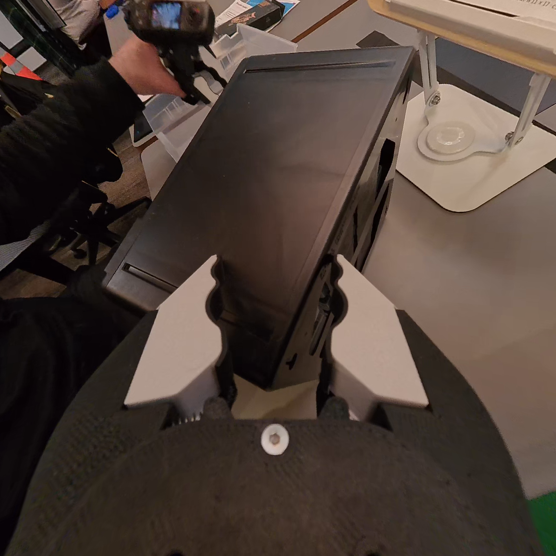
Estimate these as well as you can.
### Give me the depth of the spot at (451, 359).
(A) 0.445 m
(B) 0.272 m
B

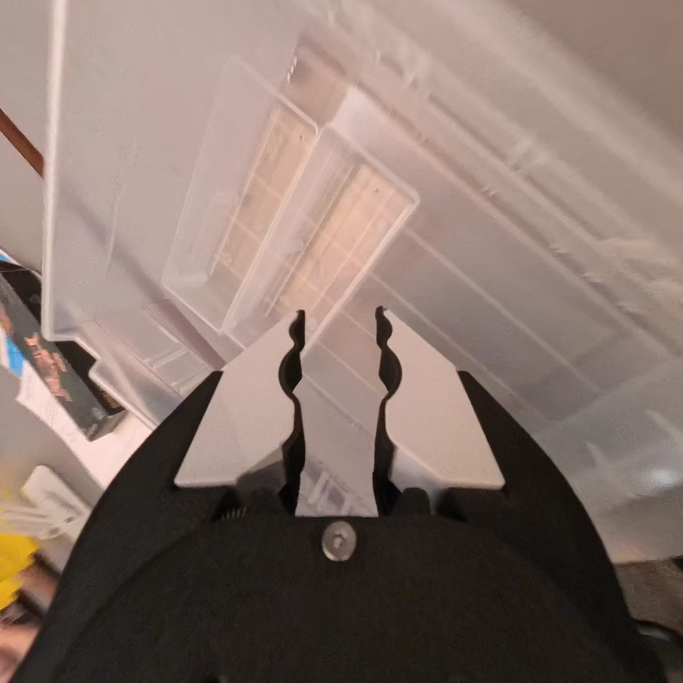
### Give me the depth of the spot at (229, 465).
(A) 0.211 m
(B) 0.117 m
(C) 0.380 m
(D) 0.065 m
D

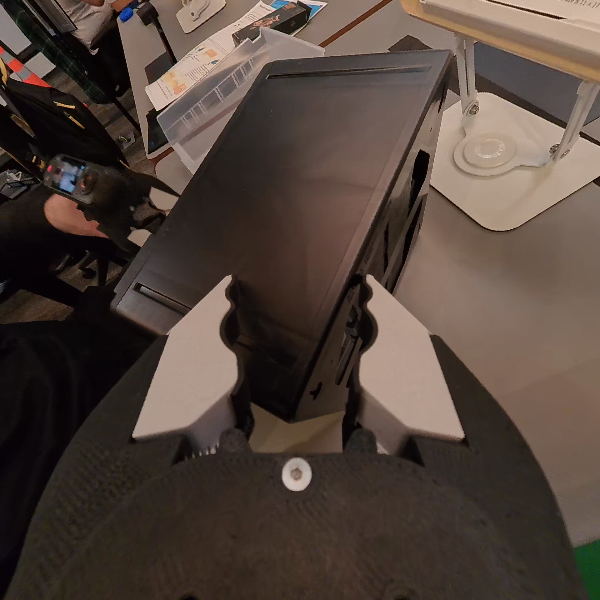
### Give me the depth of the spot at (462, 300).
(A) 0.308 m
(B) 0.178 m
A

